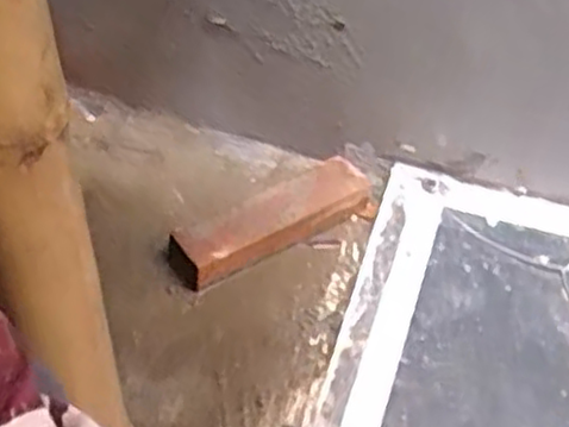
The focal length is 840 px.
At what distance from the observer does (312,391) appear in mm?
780

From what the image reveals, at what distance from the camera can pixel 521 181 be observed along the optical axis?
0.952 meters

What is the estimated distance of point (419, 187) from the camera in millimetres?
958

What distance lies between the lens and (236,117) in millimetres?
1009

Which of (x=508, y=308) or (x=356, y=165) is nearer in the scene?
(x=508, y=308)

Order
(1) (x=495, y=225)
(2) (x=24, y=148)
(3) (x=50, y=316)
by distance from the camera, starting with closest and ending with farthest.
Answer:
(2) (x=24, y=148), (3) (x=50, y=316), (1) (x=495, y=225)

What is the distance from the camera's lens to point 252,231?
34.08 inches

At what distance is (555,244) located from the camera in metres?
0.920

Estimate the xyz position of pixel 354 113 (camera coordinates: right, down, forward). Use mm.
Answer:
(79, -113, 951)

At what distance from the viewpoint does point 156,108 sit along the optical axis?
1.031 metres

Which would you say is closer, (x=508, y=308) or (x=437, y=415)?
(x=437, y=415)

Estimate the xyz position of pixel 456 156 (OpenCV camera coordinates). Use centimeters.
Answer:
(19.5, -6.5, 95.4)

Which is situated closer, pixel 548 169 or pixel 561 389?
pixel 561 389

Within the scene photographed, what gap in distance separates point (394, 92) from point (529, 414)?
371 millimetres

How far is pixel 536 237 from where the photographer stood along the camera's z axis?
3.037ft

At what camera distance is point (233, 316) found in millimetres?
848

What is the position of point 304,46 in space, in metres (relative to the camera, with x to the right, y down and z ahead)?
(0.021, -0.182, 0.915)

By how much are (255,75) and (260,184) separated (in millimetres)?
130

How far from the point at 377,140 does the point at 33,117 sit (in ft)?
1.935

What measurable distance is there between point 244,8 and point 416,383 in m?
0.440

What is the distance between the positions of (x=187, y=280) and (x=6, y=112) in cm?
47.0

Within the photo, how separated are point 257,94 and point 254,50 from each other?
5.8cm

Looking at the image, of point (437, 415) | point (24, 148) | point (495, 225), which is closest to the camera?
point (24, 148)
